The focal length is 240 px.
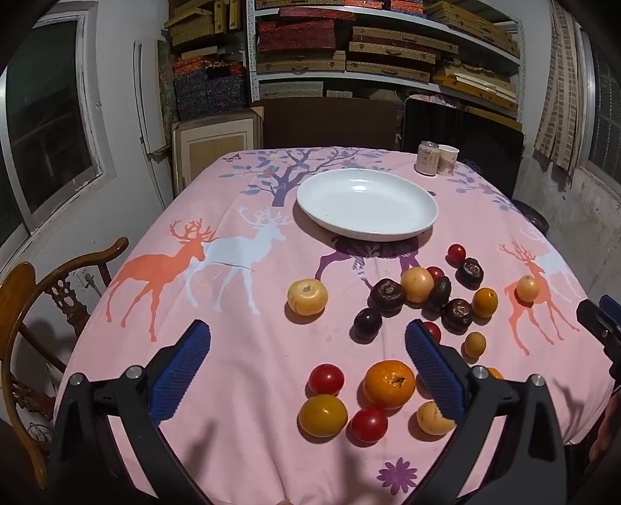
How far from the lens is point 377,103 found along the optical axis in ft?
3.932

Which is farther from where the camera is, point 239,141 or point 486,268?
point 239,141

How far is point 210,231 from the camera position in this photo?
1.251 feet

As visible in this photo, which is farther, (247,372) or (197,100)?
(197,100)

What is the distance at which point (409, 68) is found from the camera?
1024 millimetres

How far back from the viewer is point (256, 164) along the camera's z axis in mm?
634

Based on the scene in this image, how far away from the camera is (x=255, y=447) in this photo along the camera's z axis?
14.6cm

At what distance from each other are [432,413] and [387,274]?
0.644 feet

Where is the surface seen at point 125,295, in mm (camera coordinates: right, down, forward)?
(-250, 53, 256)

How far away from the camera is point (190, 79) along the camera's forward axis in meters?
1.178

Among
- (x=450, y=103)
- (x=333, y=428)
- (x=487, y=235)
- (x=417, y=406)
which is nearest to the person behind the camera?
(x=333, y=428)

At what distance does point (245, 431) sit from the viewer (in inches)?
6.19

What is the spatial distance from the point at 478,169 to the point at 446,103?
0.506m

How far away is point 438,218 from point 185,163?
1.564 m

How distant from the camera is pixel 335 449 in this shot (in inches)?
5.77

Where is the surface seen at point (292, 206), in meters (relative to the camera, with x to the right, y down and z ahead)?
(-0.028, -0.094, 0.444)

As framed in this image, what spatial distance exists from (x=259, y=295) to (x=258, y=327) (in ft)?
0.155

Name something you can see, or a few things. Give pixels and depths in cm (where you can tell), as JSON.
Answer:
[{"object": "white oval plate", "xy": [411, 190], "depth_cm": 45.0}, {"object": "large orange", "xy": [389, 383], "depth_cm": 16.4}, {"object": "drink can", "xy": [428, 158], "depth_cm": 56.2}, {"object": "wooden chair", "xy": [23, 311]}, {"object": "paper cup", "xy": [447, 160], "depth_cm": 56.5}]
